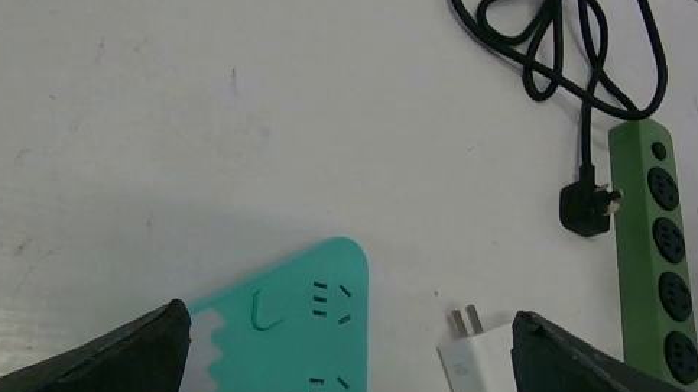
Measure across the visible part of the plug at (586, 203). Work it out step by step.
True size ~ 4.1 cm
Edge pixels: (566, 186), (610, 224)
Size in the image = sqrt((610 - 566)**2 + (224 - 186)**2) = 58 px
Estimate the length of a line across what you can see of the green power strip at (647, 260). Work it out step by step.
True size ~ 4.9 cm
Edge pixels: (619, 264), (685, 256)
Size in the image = sqrt((685 - 619)**2 + (264 - 256)**2) = 66 px
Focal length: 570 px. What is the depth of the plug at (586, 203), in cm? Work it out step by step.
Distance from the camera = focal length * true size / size in the image = 570 * 4.1 / 58 = 40.3 cm
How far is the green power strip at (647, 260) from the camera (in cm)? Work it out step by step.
Distance from the camera = focal length * true size / size in the image = 570 * 4.9 / 66 = 42.3 cm
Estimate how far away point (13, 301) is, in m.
0.22
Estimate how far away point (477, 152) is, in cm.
38.2
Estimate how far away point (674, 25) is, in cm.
61.4
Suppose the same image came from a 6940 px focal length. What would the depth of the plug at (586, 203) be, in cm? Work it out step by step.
Distance from the camera = focal length * true size / size in the image = 6940 * 4.1 / 58 = 490.6 cm
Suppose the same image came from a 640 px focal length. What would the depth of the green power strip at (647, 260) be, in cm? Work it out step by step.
Distance from the camera = focal length * true size / size in the image = 640 * 4.9 / 66 = 47.5 cm
